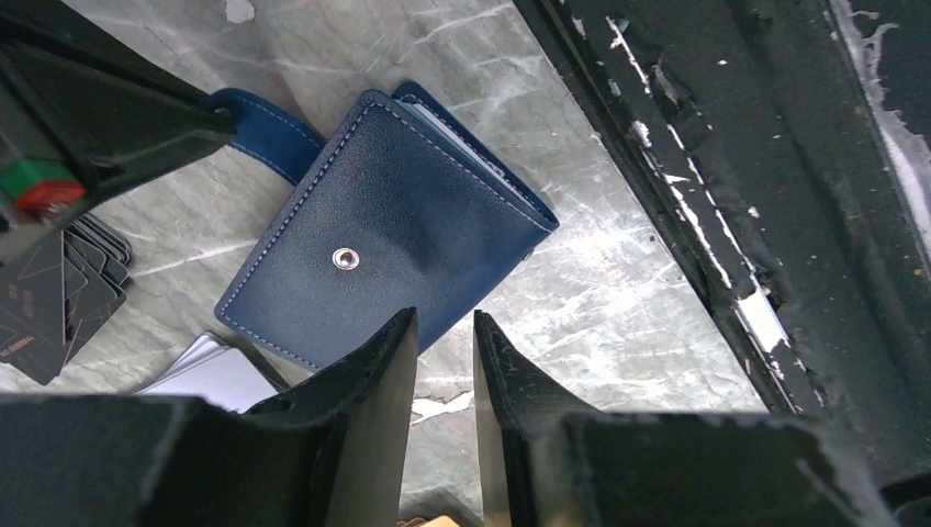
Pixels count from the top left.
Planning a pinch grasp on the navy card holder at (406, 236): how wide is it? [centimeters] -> Approximately 7.5 centimeters.
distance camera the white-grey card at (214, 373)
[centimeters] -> Approximately 21.7 centimeters.
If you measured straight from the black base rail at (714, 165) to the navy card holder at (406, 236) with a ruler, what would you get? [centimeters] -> Approximately 10.8 centimeters.
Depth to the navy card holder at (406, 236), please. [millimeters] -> Approximately 161 millimeters.
